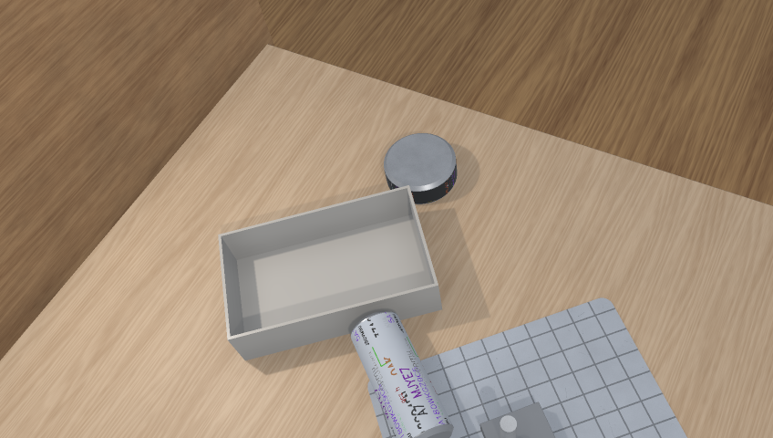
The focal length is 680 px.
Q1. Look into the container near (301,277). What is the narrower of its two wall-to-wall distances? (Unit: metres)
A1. 0.122

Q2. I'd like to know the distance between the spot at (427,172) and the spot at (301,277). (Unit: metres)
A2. 0.188

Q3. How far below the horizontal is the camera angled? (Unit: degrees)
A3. 56

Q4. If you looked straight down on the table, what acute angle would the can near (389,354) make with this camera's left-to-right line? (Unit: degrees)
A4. 66

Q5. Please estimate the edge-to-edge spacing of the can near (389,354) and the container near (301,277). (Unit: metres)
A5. 0.005

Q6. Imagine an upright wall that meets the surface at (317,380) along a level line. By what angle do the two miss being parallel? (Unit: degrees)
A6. 90

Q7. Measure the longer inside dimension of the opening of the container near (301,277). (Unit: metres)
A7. 0.211

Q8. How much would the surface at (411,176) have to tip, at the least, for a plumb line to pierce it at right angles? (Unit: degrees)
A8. 0

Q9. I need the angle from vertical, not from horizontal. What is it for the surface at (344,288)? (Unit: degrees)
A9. 90

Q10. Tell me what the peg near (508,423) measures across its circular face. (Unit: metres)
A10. 0.014

